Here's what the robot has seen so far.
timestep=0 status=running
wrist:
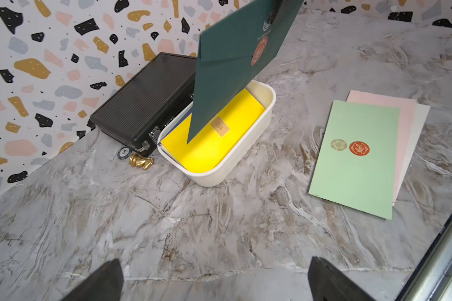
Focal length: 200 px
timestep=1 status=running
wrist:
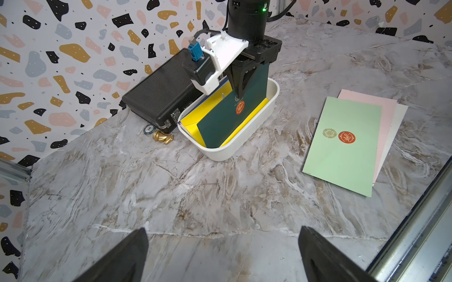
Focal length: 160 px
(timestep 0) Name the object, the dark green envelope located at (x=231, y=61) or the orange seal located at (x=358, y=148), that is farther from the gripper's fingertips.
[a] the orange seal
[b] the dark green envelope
[a] the orange seal
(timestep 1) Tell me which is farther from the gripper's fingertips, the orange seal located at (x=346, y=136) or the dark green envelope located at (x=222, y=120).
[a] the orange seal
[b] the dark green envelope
[a] the orange seal
